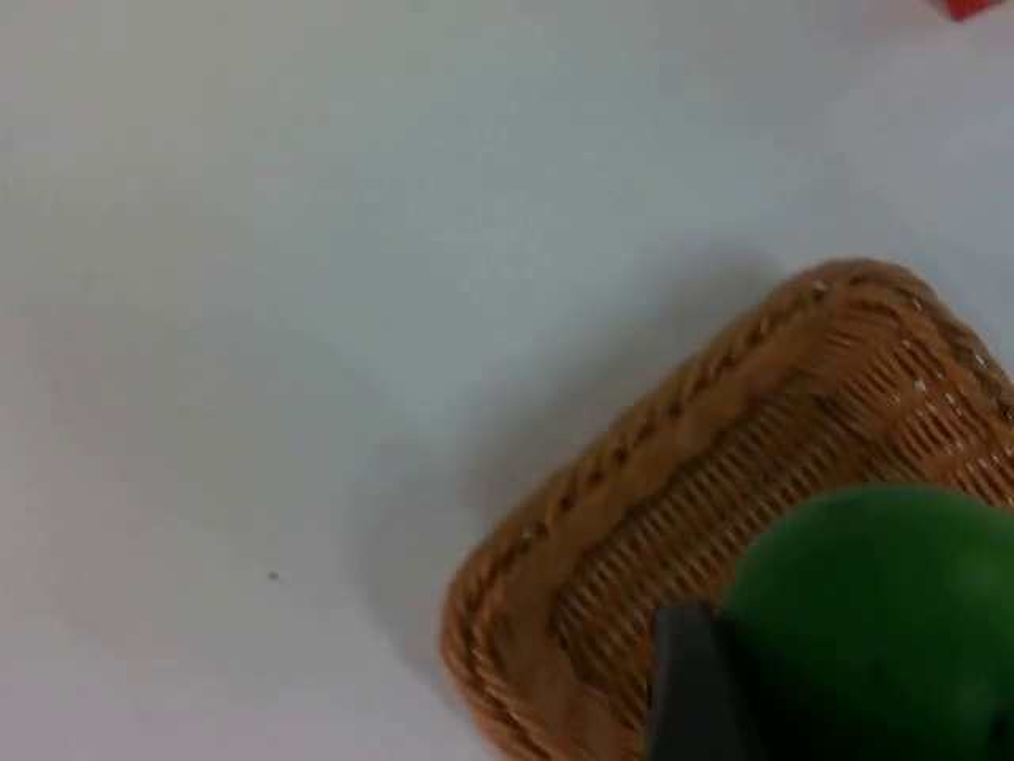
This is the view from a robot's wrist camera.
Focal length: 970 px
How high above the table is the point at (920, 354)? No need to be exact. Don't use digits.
two inches

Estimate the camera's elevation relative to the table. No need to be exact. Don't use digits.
fourteen inches

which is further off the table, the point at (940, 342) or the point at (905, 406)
the point at (940, 342)

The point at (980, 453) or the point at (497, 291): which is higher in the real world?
the point at (980, 453)

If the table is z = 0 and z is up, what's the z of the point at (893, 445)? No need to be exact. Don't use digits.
one inch

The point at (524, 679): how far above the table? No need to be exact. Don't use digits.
two inches

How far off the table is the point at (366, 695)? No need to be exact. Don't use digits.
zero inches

